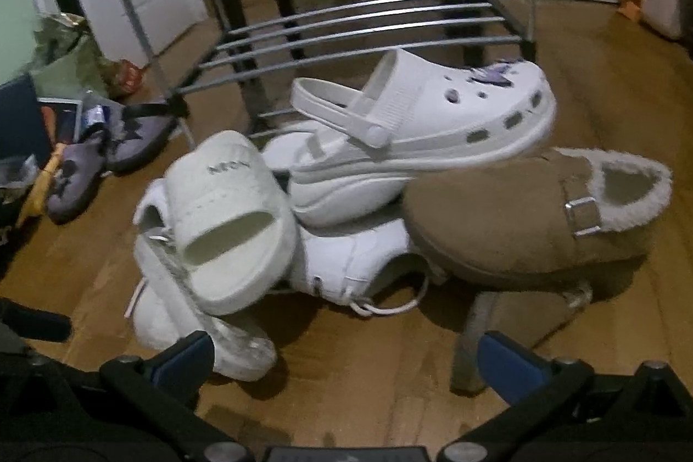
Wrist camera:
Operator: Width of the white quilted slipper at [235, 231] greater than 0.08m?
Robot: Yes.
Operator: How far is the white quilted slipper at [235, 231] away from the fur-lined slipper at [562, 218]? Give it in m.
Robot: It comes to 0.268m.
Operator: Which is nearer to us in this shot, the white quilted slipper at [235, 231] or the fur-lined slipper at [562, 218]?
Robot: That would be the fur-lined slipper.
